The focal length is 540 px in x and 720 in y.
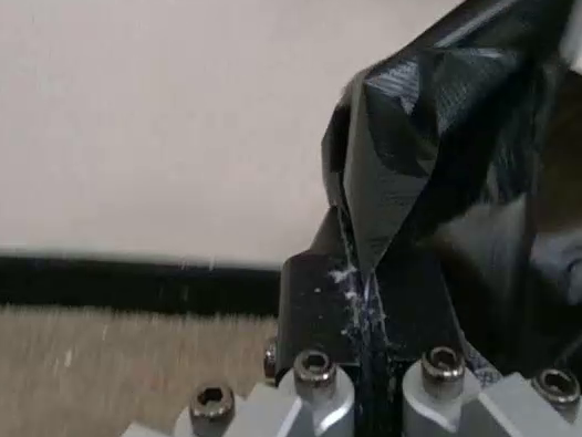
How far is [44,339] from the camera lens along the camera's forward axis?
0.542 meters

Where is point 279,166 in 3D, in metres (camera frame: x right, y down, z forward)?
(-0.011, -0.038, 0.529)

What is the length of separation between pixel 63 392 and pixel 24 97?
20.4 centimetres

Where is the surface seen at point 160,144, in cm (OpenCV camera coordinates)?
(-12.0, -5.2, 50.5)

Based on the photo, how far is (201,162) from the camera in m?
0.518

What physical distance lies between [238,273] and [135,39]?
0.681 feet

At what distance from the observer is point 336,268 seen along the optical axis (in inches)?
5.37

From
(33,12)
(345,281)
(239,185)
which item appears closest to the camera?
(345,281)

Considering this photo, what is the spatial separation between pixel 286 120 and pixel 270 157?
0.034 meters

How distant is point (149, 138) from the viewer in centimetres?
50.2

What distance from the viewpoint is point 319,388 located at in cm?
9.9

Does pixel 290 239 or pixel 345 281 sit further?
pixel 290 239

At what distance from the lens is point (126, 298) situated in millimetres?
567

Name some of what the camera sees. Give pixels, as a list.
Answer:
- film [454,113]

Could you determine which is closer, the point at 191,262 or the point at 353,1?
the point at 353,1

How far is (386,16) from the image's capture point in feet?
1.525

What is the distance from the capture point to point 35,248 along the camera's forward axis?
0.541 m

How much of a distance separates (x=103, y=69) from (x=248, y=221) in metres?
0.178
